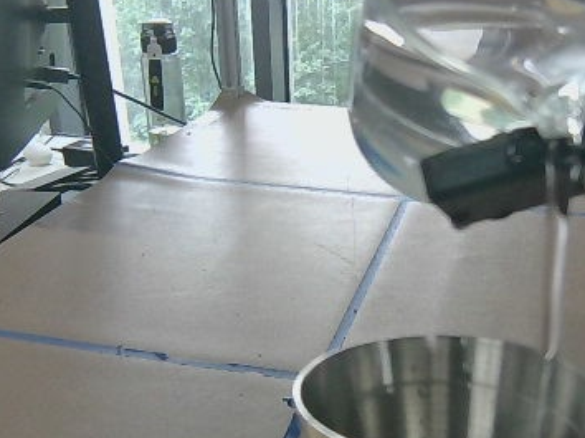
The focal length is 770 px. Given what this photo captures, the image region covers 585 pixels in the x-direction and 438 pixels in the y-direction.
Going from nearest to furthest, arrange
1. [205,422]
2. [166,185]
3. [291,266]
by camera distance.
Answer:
[205,422] → [291,266] → [166,185]

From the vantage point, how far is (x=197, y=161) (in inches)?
43.67

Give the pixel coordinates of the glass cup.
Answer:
(513, 14)

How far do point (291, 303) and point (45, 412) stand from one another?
0.777 ft

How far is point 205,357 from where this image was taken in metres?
0.65

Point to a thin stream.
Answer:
[556, 261]

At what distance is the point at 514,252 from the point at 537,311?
0.13 m

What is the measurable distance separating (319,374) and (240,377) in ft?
1.32

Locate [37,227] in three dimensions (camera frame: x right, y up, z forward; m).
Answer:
(-0.285, -0.010, 0.903)

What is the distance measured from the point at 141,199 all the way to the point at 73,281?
0.718ft

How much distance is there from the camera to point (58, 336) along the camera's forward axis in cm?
68.6

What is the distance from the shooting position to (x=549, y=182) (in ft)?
0.39

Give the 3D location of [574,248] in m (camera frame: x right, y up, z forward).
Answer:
(0.309, -0.032, 0.817)

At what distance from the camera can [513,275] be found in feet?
2.51

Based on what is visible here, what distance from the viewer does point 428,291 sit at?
2.420 feet

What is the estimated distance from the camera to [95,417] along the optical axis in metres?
0.58

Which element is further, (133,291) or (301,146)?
(301,146)

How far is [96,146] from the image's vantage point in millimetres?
1158

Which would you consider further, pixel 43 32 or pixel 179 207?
pixel 43 32
